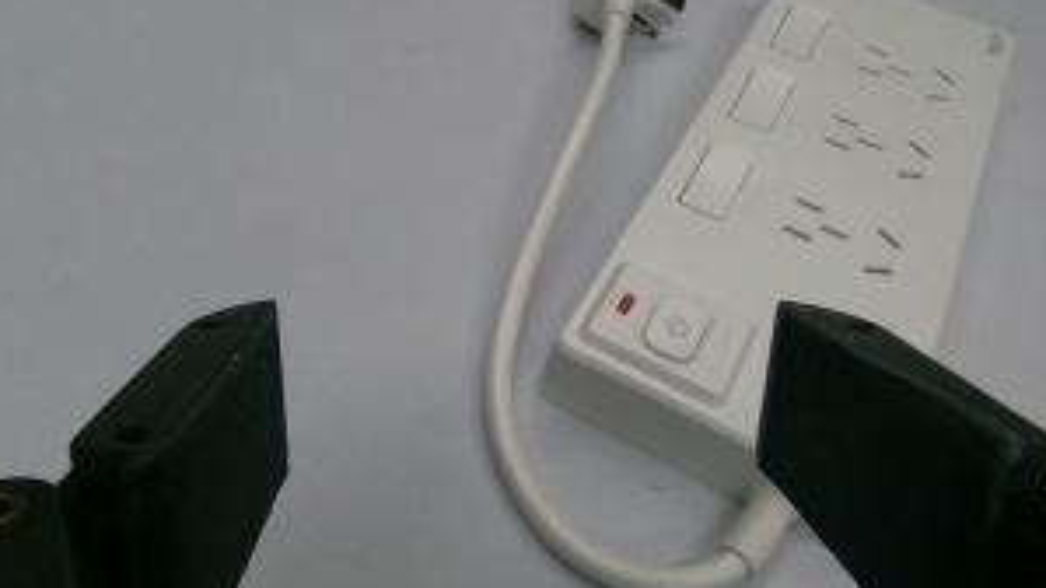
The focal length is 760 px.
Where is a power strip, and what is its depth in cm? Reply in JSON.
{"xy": [806, 204], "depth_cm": 21.8}
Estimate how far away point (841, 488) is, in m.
0.086
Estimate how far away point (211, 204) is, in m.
0.235
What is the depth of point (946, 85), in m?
0.255
